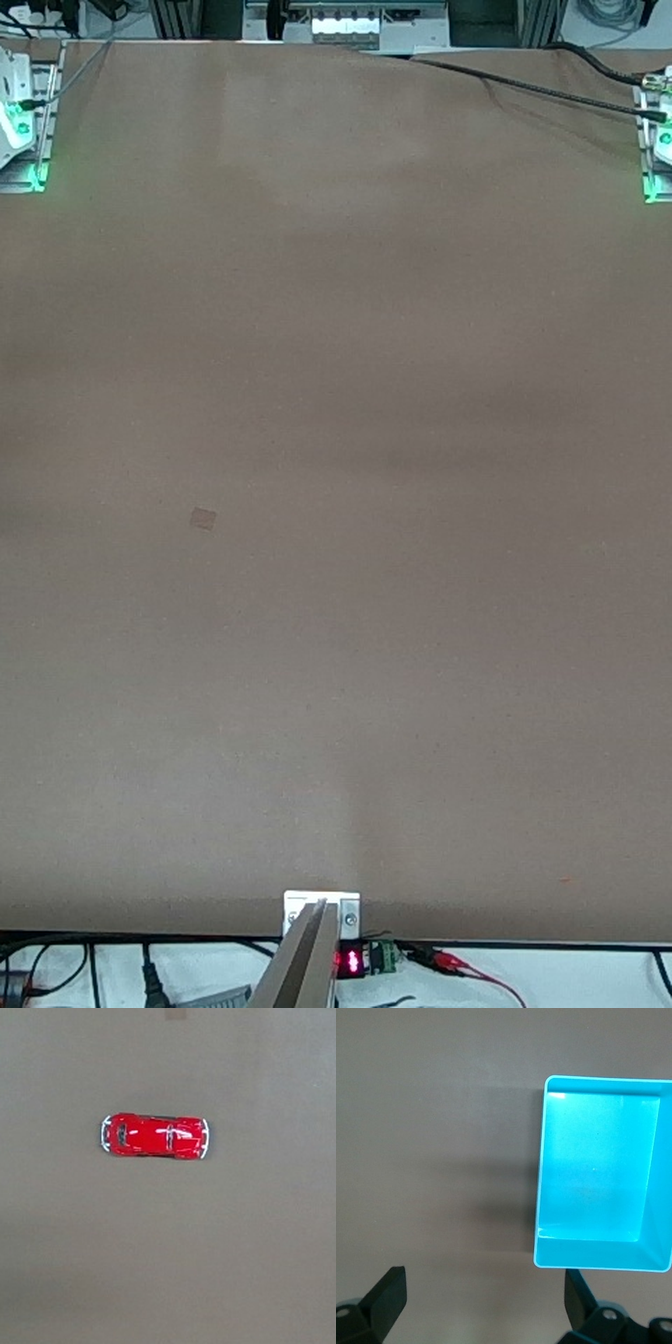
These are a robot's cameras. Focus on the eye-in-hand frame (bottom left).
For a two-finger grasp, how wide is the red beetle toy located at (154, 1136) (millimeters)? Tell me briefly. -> The red beetle toy located at (154, 1136) is approximately 44 mm in width.
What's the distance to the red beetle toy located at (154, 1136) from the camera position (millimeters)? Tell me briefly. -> The camera sees the red beetle toy located at (154, 1136) at a depth of 539 mm.
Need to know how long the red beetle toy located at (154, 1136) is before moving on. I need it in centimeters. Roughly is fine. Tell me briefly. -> Taking its longest dimension, the red beetle toy located at (154, 1136) measures about 12 cm.
